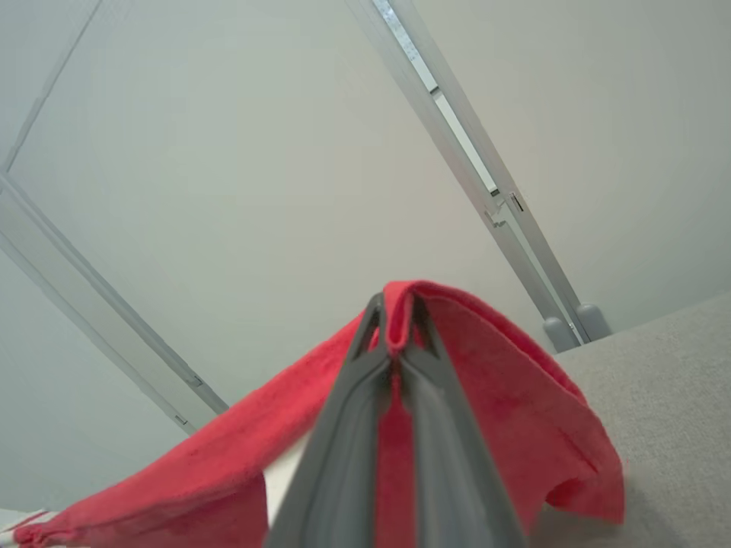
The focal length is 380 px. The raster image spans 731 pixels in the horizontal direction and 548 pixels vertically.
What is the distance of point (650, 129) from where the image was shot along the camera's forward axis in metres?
0.547

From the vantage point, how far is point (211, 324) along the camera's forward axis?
3.431ft

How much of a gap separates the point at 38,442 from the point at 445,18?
4.464 feet

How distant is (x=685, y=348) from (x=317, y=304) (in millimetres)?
700

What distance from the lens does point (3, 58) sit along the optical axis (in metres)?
0.871

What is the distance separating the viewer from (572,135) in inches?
23.22

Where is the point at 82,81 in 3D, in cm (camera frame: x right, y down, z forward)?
(-63.5, -43.2, 84.0)

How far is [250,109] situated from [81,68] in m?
0.429

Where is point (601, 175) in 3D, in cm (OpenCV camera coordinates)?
(39.2, -16.4, 60.2)

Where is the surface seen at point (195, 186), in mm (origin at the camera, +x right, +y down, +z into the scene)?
(-387, -201, 866)

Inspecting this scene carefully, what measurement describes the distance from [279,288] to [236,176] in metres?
0.276

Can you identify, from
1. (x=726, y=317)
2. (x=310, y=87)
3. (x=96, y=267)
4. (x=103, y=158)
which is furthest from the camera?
(x=96, y=267)

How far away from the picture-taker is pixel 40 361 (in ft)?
3.310

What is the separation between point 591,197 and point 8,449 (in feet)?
5.060

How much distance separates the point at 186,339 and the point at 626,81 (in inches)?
46.22

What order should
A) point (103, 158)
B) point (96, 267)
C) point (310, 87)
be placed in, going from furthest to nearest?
point (96, 267)
point (103, 158)
point (310, 87)

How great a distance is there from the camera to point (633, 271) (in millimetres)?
651

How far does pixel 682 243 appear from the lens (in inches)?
23.68

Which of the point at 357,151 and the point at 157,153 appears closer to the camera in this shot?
the point at 357,151

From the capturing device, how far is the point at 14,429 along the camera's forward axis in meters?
1.010

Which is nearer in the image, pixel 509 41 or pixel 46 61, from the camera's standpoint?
pixel 509 41

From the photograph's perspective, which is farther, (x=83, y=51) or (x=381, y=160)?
(x=83, y=51)

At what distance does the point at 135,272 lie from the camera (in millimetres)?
1046
